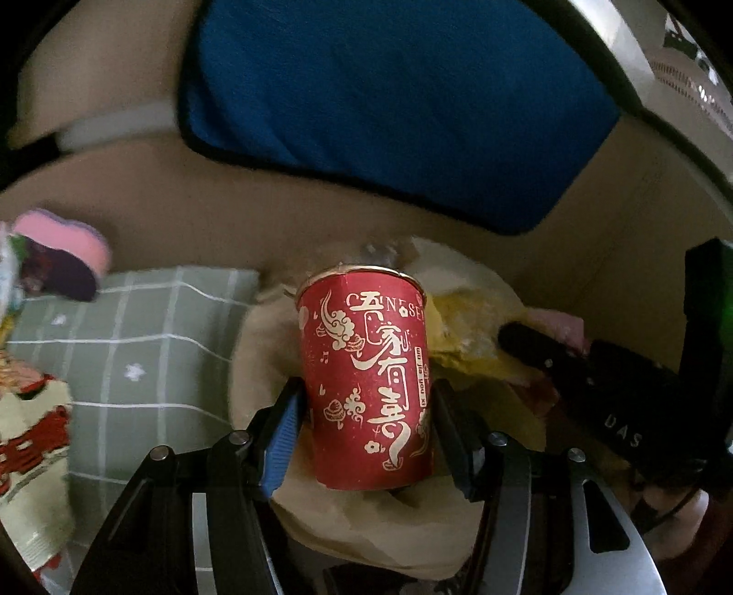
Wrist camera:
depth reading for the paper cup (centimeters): 9.6
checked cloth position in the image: (138, 348)
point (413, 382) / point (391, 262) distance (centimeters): 12.3
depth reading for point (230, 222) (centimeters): 18.8
